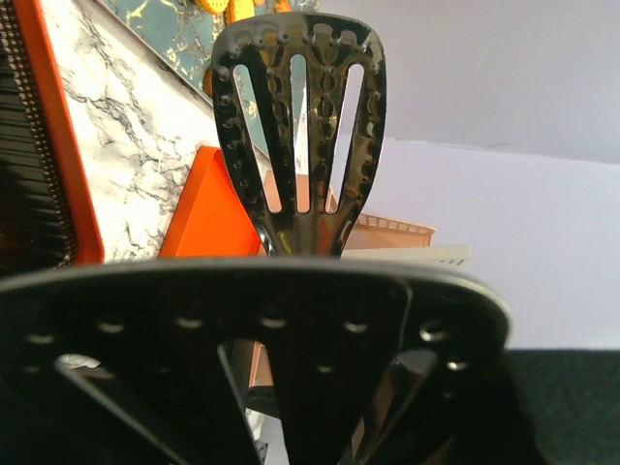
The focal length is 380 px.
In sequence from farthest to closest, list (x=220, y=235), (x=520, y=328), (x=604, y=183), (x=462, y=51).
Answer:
(x=604, y=183) → (x=520, y=328) → (x=462, y=51) → (x=220, y=235)

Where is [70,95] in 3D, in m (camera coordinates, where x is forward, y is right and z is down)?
(0.209, -0.135, -0.079)

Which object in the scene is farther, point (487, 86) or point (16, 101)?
point (487, 86)

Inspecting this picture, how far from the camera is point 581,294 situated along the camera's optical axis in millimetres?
803

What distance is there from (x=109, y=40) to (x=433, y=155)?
829mm

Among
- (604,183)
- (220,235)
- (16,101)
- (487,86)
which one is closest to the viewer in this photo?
(16,101)

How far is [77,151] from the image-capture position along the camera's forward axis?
0.484ft

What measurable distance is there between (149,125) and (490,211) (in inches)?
31.47

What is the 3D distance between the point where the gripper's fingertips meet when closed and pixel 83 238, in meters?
0.10

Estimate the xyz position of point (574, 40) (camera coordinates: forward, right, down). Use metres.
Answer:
(0.587, 0.409, -0.308)

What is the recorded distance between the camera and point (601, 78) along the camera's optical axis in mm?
646

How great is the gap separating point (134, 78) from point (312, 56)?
0.683 feet

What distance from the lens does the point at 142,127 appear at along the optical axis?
0.27m

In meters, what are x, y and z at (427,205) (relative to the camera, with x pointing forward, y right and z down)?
(0.901, 0.272, -0.075)

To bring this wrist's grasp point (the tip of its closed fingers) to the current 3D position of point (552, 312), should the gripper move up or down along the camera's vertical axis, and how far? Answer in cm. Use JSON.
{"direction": "down", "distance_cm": 14.1}

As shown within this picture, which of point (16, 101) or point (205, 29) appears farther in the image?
point (205, 29)

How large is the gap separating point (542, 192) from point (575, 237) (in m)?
0.12

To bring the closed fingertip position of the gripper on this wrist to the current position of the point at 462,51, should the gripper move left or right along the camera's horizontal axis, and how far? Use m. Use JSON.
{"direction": "right", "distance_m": 0.267}

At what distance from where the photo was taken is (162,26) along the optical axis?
0.27 meters

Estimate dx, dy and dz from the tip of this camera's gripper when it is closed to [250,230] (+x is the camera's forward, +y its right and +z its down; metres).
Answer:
(0.365, -0.078, -0.029)

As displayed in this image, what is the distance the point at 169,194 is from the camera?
0.32 m

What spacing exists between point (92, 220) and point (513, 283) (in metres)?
0.86

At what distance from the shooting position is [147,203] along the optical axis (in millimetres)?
293

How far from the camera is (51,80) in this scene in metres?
0.14

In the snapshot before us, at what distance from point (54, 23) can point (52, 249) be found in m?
0.12

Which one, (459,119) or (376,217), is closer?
(376,217)

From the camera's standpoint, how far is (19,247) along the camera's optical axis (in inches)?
6.69
